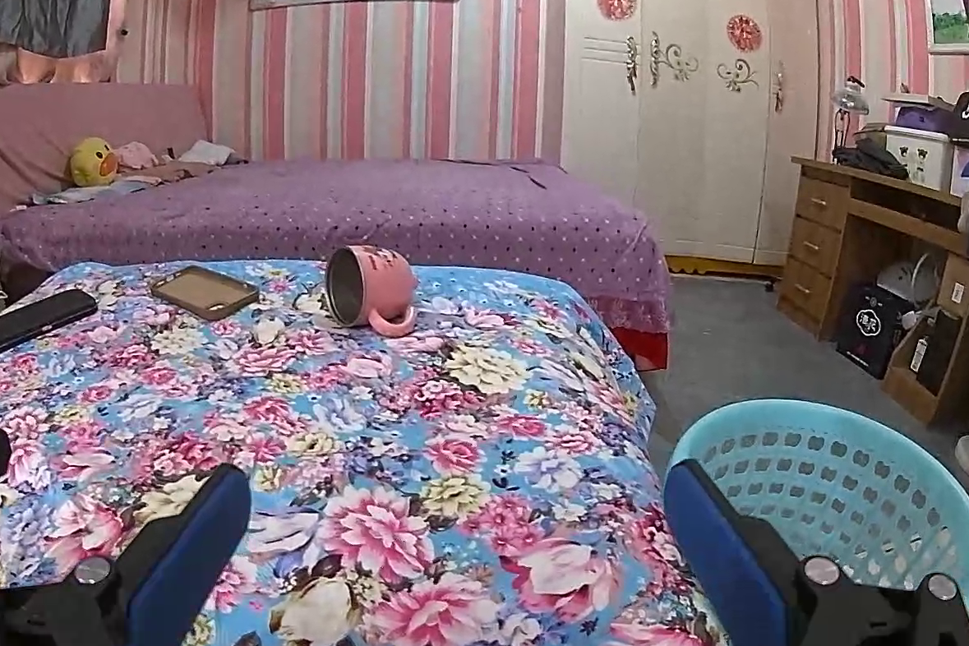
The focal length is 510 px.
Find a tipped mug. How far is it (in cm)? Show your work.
Pixel: (369, 286)
Endpoints: (368, 326), (373, 247)
Size in the image = sqrt((373 - 368)^2 + (326 - 247)^2) = 79 px
Actual size: about 7.3 cm
Depth = focal length * actual size / size in the image = 510 * 7.3 / 79 = 47.1 cm
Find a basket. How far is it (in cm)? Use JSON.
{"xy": [840, 492], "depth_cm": 31.6}
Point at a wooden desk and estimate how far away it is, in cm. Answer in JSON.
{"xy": [865, 237], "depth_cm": 154.8}
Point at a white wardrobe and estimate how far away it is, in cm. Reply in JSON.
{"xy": [684, 105], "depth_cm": 226.7}
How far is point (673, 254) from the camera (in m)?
2.549
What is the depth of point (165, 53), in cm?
245.2
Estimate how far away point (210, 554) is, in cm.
8.5
